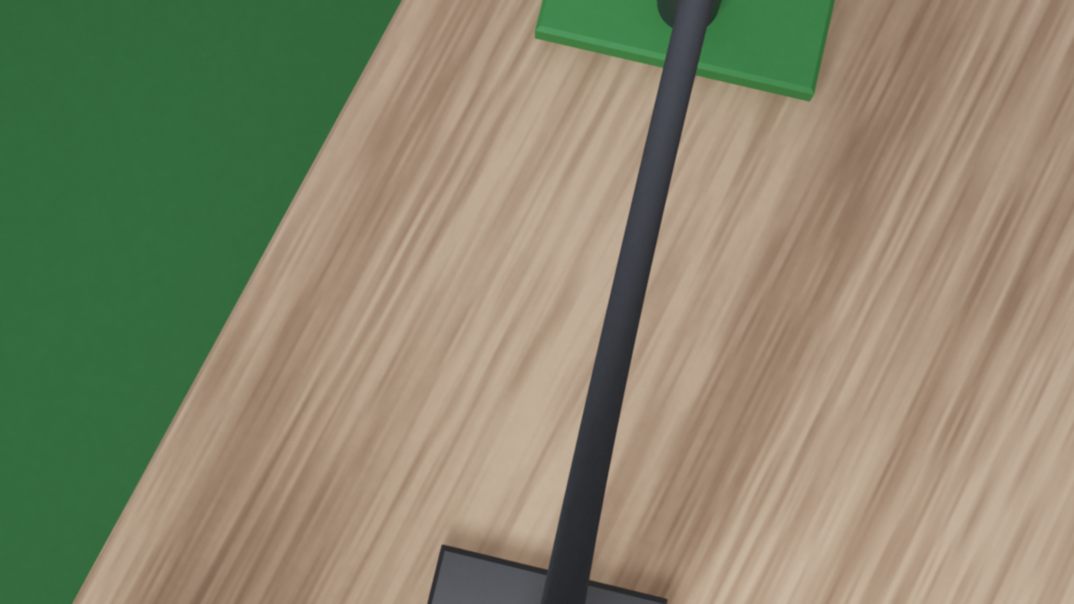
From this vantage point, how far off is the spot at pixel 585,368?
26 in
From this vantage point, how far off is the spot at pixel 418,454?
26 in
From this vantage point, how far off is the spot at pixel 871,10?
27 in
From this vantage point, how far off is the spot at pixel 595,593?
25 in
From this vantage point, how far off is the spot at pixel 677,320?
26 in
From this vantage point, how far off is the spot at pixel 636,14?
26 in
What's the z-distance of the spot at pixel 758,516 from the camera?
25 in
